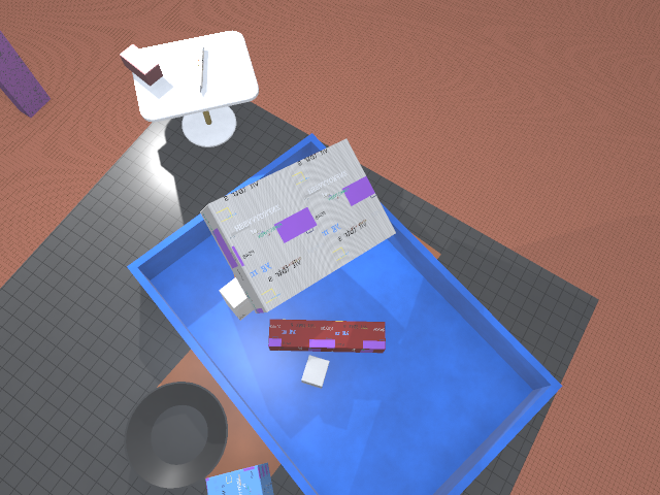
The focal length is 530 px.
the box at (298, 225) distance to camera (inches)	31.8
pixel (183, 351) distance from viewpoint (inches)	35.1
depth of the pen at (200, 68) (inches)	35.6
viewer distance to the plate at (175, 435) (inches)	33.0
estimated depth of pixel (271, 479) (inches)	32.5
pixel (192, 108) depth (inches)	34.8
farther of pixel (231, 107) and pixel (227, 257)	pixel (231, 107)
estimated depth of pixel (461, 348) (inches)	35.7
